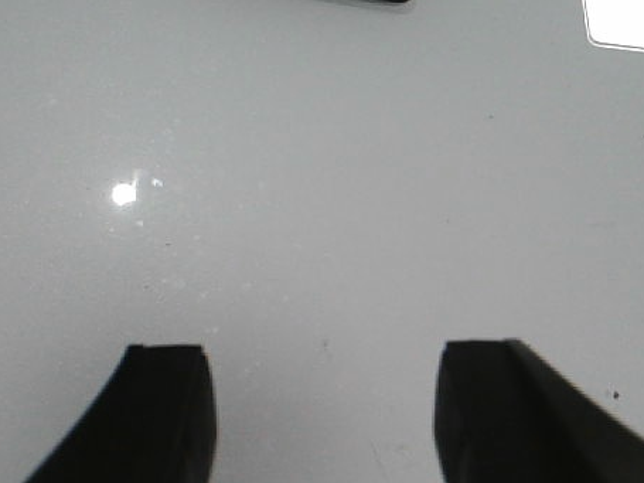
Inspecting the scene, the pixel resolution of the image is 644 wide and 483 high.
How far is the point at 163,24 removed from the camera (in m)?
0.461

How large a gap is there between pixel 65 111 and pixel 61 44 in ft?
0.179

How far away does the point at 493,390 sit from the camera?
0.338ft

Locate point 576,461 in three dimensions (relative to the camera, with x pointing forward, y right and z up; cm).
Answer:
(8.4, 3.0, -2.6)

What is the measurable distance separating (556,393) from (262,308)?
0.926 ft

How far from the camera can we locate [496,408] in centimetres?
9.9

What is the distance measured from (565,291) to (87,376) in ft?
0.845

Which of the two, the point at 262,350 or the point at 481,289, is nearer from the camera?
the point at 262,350

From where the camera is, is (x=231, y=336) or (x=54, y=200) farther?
(x=54, y=200)

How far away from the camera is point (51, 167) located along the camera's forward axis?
15.85 inches

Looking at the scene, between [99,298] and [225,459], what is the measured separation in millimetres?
107

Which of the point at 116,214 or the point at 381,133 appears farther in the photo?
the point at 381,133

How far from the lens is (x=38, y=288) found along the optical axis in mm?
368

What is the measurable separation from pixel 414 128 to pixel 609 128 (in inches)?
4.94

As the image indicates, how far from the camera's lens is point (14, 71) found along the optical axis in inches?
17.05

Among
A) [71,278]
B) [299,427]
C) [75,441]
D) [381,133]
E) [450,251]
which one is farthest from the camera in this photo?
[381,133]

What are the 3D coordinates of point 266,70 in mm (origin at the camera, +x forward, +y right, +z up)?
(449, -36, 112)

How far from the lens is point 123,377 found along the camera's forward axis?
10.3 centimetres

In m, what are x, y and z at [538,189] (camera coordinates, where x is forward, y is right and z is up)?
(0.421, 0.130, 0.032)

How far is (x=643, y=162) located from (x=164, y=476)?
1.384 feet

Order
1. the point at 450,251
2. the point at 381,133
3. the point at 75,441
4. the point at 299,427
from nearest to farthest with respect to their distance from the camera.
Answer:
the point at 75,441 < the point at 299,427 < the point at 450,251 < the point at 381,133

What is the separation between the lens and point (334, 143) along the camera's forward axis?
0.426 meters

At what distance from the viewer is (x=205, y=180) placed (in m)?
0.407
